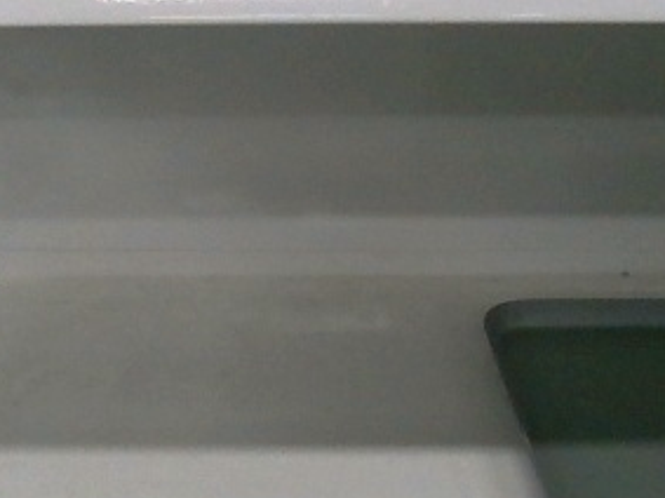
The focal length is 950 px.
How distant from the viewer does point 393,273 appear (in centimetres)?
70.0

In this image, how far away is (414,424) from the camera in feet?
1.760

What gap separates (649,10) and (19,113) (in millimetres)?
481

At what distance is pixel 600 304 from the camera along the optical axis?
0.649 metres

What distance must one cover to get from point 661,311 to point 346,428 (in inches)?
9.62

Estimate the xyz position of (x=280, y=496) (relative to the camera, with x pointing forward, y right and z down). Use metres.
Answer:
(0.474, -0.026, 0.126)

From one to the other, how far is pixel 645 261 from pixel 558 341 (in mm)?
136

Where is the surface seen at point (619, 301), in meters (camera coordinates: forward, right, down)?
(0.653, 0.191, 0.037)

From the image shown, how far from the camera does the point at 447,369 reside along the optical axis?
0.588m

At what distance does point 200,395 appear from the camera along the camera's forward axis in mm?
557

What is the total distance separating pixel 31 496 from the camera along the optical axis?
0.468m

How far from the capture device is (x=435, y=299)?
2.199ft

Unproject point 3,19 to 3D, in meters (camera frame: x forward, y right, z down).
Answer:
(0.251, -0.087, -0.061)

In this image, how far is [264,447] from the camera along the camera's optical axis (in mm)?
512

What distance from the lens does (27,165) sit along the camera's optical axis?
0.652 m
